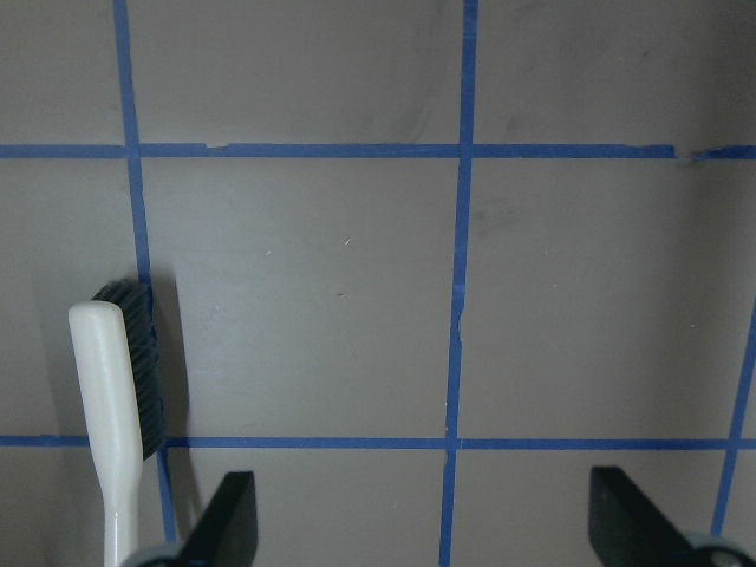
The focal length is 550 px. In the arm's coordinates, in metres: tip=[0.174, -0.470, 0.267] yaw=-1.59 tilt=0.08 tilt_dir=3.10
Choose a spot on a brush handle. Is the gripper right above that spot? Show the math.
Brush handle: at (96, 321)
Going straight down, the gripper lands at: (398, 293)
Offset right in the picture ≈ -0.209 m
Offset up in the picture ≈ -0.002 m
Picture right, in the arm's axes = (cos(yaw), sin(yaw)) = (cos(-1.59), sin(-1.59)) = (-0.019, -1.000)
Picture up, in the arm's axes = (-sin(yaw), cos(yaw)) = (1.000, -0.019)
Move = offset right × picture right + offset up × picture up = -0.209 × (-0.019, -1.000) + (-0.002) × (1.000, -0.019) = (0.002, 0.209) m
New position = tip + move = (0.174, -0.470) + (0.002, 0.209) = (0.176, -0.261) m
Length of the move = √(0.002² + 0.209²) = 0.209 m
Lined up (within 0.02 m)? 0.209 ≥ 0.02, so no
